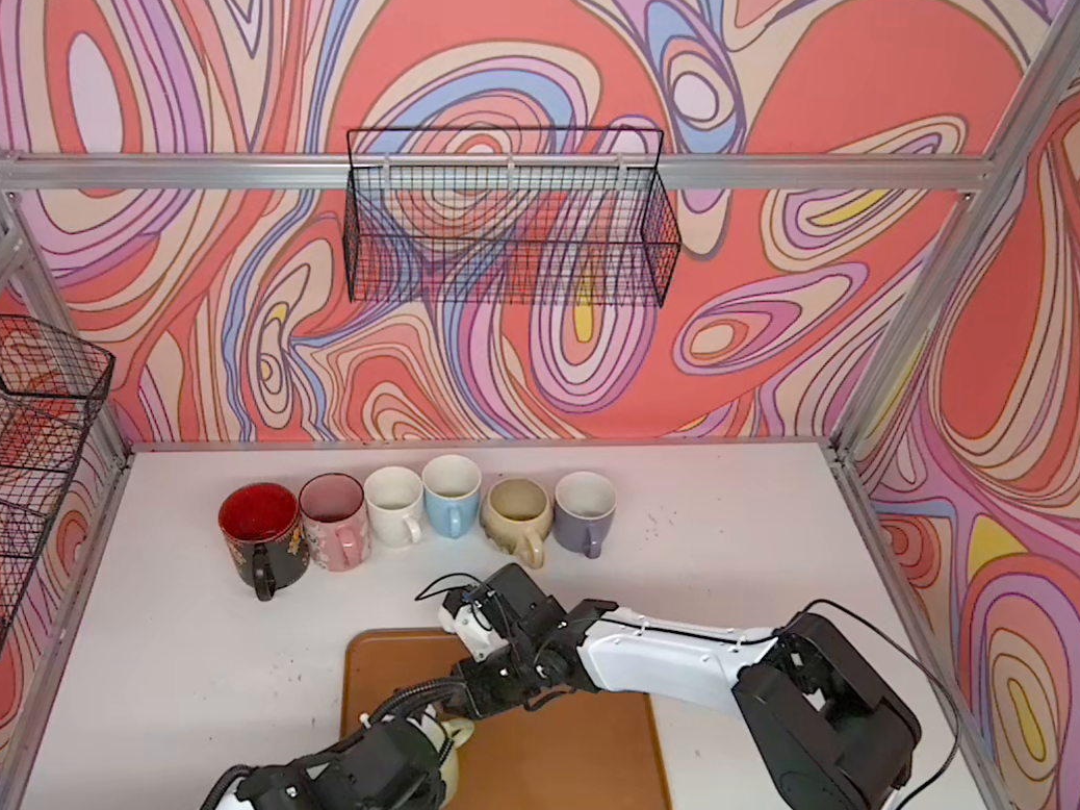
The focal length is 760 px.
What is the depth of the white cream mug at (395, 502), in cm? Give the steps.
Edges: (395, 463), (395, 542)
Physical size: about 10.9 cm
Apparent size = 542 - 463 = 79 px
Depth = focal length * physical size / apparent size = 760 * 10.9 / 79 = 104.9 cm
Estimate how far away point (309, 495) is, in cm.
102.0
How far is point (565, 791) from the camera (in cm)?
87.1
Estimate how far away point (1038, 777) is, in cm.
87.3
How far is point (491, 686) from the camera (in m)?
0.824
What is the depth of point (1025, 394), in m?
0.882
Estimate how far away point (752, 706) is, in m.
0.518
